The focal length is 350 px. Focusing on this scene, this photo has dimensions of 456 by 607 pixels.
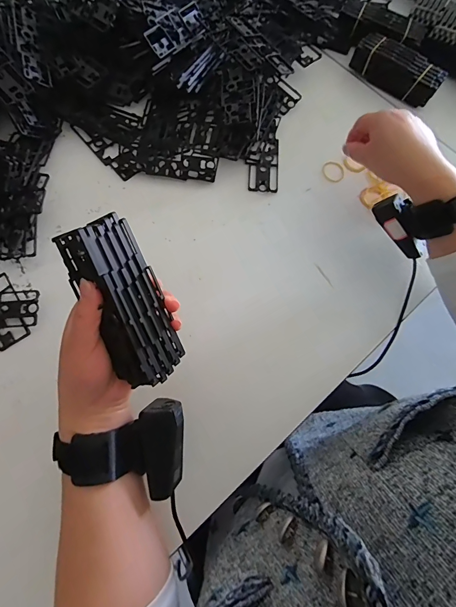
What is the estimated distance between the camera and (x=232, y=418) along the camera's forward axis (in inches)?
16.26

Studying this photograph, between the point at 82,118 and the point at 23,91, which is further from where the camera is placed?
the point at 82,118

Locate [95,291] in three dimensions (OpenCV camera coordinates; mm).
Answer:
(-93, -10, 245)

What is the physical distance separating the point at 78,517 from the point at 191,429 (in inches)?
5.59

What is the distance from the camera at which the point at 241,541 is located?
12.59 inches

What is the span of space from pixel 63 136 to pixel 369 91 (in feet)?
1.49

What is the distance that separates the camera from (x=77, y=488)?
0.28m

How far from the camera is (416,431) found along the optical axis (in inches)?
11.07

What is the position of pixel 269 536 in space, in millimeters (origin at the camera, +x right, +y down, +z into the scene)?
(31, 176, 296)

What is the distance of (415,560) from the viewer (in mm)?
205

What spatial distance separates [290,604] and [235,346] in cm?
23.7

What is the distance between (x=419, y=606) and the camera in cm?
19.1

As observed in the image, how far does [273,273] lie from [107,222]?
0.23 meters

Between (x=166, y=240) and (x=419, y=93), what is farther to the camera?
(x=419, y=93)

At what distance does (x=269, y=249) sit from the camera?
43.1cm

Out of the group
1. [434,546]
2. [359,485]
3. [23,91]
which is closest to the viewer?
[434,546]

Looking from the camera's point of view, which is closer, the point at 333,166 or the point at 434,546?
the point at 434,546

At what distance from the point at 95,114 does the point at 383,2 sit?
0.51 m

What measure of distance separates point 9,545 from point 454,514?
36.6 cm

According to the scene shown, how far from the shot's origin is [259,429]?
0.41m

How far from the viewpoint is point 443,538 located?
0.20 m

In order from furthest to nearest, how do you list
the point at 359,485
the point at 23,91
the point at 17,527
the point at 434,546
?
1. the point at 23,91
2. the point at 17,527
3. the point at 359,485
4. the point at 434,546

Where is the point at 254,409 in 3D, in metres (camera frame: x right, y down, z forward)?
(0.029, 0.116, 0.420)
